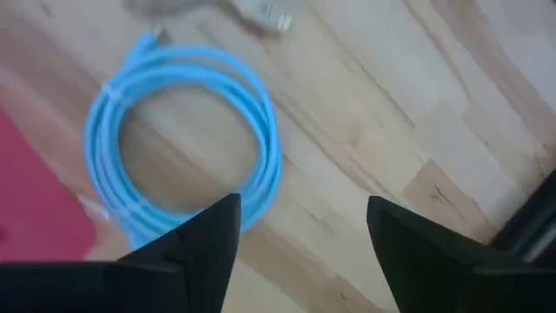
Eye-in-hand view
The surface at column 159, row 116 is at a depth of 8 in.
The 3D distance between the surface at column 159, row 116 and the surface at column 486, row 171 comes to 11 in.
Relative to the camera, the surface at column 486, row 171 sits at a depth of 10 in.
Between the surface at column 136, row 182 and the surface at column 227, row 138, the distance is 3 in.
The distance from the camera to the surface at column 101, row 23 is 8 in.
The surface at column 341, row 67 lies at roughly 9 in from the camera.
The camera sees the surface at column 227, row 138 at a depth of 8 in.
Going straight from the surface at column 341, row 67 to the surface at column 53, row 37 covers 8 in.
